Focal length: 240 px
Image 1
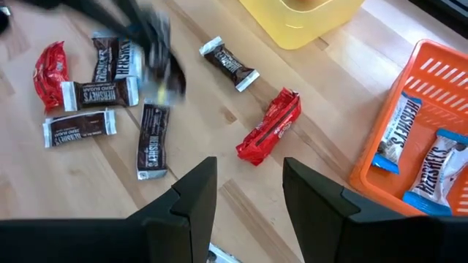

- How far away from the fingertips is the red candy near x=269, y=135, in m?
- around 0.116 m
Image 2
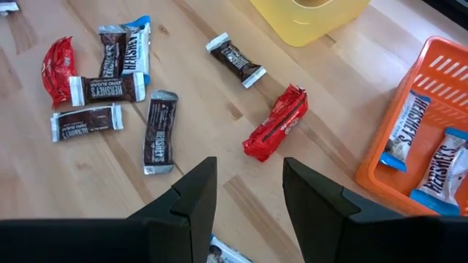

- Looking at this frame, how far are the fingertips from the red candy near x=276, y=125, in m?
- around 0.119 m
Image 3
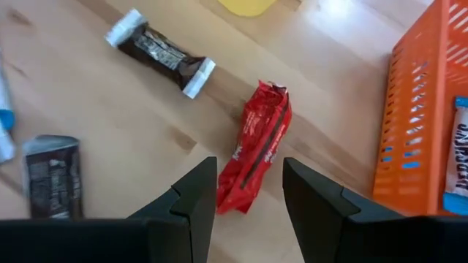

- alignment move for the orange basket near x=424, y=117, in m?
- right 0.094 m; up 0.017 m
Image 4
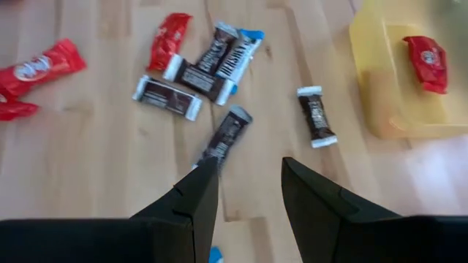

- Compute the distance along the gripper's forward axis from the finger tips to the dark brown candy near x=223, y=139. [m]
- around 0.141 m
